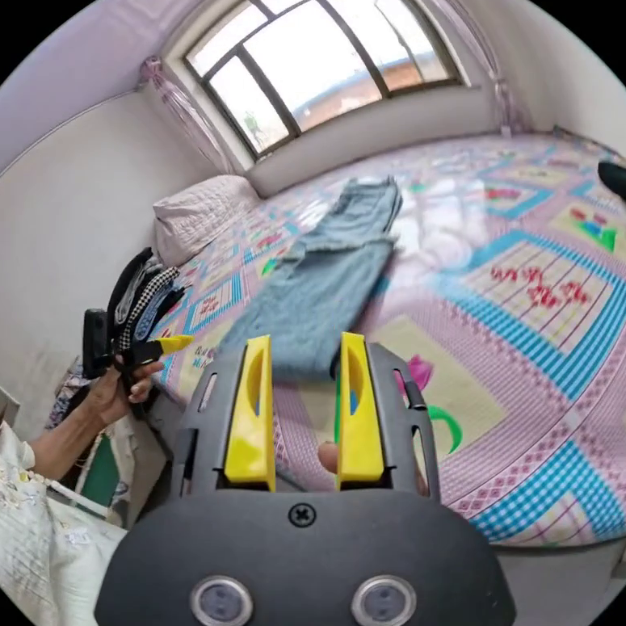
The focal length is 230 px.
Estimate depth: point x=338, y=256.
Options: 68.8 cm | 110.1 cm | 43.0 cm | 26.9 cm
43.0 cm
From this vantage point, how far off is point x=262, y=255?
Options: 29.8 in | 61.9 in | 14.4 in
29.8 in
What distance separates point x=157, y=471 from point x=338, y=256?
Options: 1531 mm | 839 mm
1531 mm
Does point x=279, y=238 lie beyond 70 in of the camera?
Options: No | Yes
No
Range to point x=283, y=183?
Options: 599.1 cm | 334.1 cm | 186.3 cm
186.3 cm
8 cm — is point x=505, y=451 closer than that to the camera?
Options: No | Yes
No
